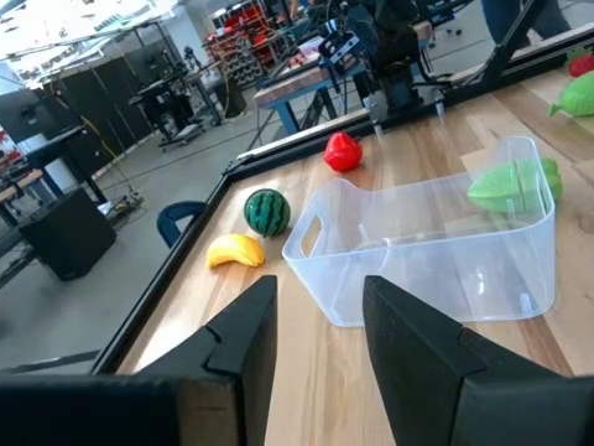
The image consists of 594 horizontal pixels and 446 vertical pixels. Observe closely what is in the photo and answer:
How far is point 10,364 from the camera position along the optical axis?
2.42 metres

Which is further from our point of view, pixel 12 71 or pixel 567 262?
pixel 12 71

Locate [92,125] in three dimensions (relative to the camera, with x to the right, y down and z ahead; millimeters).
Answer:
(-2352, -1115, 4546)

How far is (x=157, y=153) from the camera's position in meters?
5.18

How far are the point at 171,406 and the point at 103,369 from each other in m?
0.46

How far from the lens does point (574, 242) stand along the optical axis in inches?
12.67

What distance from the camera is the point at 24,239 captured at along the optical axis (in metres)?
3.00

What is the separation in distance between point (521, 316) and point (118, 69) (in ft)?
18.07

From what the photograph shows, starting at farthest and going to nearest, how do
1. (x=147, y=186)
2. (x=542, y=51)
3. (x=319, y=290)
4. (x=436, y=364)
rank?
(x=147, y=186), (x=542, y=51), (x=319, y=290), (x=436, y=364)

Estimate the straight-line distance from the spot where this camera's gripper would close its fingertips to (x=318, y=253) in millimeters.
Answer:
278

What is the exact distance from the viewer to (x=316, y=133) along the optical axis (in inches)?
31.92

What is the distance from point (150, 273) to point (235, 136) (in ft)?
7.21

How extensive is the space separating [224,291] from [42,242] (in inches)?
123.16

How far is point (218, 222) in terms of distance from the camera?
67.3 centimetres

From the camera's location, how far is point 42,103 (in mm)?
3611

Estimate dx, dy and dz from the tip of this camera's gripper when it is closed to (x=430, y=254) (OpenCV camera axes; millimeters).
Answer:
(84, 2, 169)

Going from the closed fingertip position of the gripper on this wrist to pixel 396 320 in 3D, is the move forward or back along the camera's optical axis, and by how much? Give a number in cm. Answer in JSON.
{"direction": "back", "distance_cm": 2.7}

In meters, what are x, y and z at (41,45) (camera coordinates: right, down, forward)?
(-2.989, -2.077, 4.607)

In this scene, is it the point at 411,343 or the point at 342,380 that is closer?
the point at 411,343

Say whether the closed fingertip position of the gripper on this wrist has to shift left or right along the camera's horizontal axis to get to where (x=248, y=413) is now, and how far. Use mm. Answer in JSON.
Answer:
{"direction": "left", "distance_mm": 17}

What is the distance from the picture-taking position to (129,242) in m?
3.42

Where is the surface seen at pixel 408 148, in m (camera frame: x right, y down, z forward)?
(0.170, -0.114, 0.613)

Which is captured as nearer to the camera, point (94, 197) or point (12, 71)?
point (94, 197)

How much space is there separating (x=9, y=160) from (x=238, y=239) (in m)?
3.77

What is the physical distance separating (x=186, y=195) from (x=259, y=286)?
3586 mm

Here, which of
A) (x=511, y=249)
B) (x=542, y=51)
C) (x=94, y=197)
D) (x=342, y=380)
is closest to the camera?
(x=511, y=249)

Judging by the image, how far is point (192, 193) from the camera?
3.51 meters
